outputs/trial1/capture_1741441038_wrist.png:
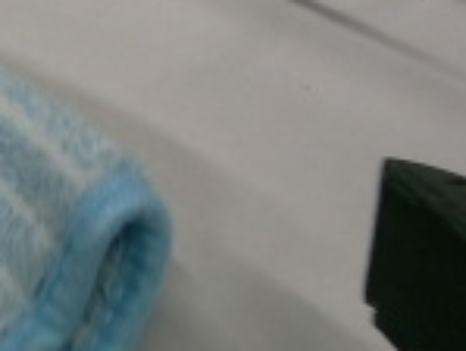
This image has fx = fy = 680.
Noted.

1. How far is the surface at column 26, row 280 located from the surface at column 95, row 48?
roughly 78 mm
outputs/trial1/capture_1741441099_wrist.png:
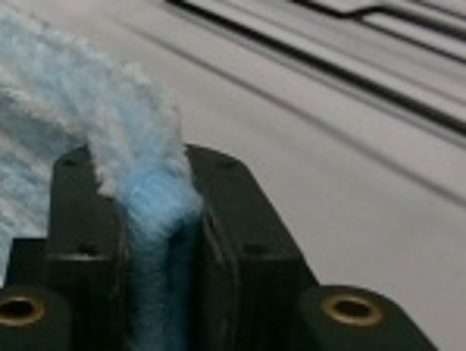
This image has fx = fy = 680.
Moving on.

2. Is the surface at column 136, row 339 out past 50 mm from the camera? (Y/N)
Y
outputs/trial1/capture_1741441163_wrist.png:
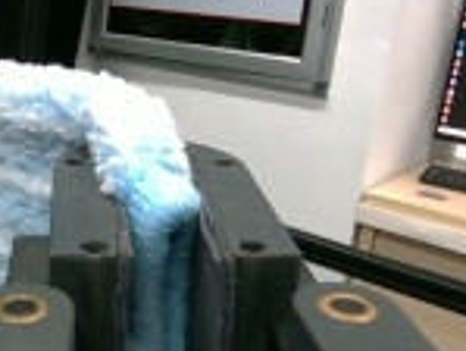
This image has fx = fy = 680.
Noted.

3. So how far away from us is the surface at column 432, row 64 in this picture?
roughly 1657 mm
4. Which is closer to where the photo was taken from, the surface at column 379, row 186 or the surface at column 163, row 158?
the surface at column 163, row 158
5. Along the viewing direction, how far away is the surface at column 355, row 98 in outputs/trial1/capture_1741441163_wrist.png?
roughly 1417 mm
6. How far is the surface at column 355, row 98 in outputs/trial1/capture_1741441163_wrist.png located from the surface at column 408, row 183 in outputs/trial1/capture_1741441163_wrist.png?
roughly 259 mm
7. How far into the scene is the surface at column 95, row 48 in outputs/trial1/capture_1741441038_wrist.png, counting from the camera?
roughly 181 mm
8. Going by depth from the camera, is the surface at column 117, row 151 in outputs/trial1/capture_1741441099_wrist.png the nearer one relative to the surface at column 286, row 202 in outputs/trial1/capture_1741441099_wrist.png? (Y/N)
Y
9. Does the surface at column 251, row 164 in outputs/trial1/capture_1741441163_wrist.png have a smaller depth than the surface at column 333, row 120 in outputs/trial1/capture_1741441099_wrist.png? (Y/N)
N
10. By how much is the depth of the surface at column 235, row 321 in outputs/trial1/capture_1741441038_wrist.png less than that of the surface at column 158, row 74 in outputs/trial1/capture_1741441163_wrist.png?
1485 mm
